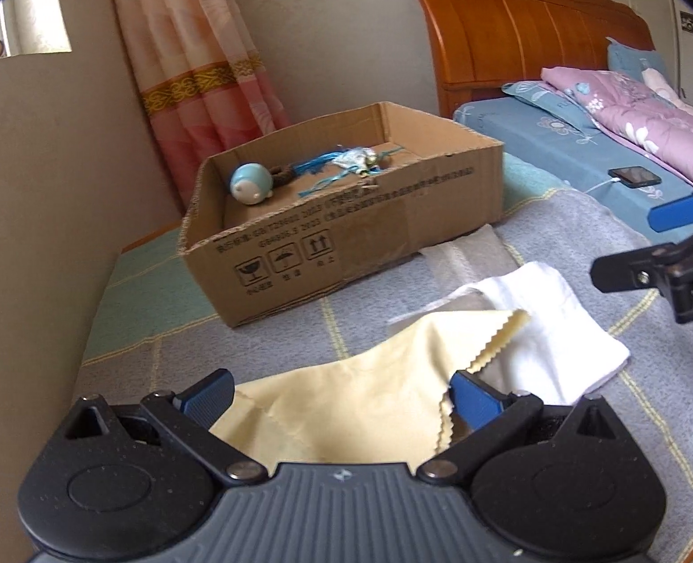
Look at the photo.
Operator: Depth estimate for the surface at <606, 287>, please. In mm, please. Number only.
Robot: 118
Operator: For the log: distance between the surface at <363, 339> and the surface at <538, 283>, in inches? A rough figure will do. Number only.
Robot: 5
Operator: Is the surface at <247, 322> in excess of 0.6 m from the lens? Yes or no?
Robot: no
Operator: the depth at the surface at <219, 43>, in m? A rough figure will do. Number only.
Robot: 0.58
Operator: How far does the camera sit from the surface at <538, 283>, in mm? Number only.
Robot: 193
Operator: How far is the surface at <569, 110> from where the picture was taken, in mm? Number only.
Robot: 737
